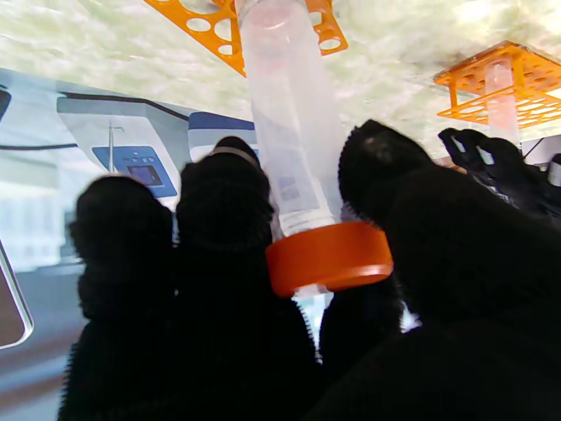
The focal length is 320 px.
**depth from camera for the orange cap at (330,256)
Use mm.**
88 mm

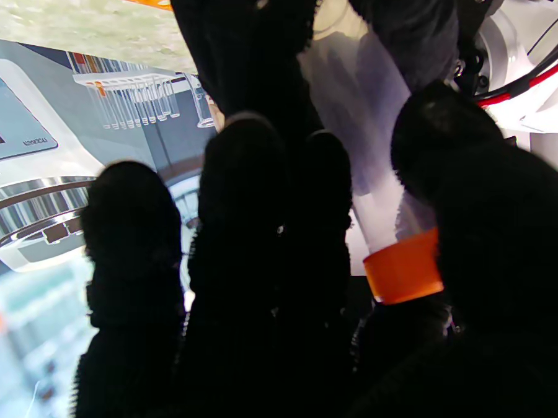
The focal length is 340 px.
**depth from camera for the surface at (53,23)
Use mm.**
467 mm

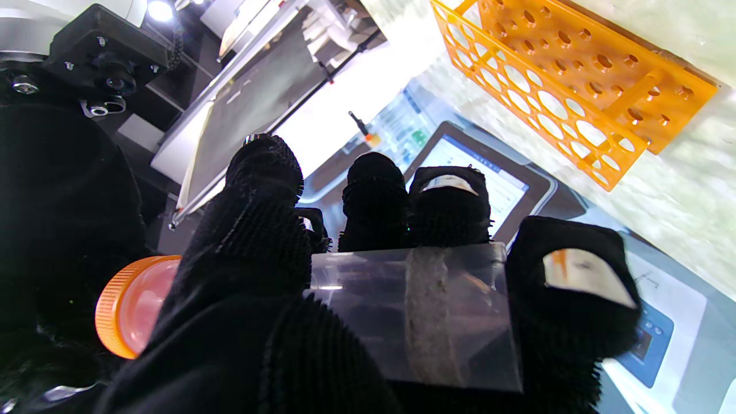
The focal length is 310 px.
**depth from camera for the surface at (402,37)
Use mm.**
687 mm

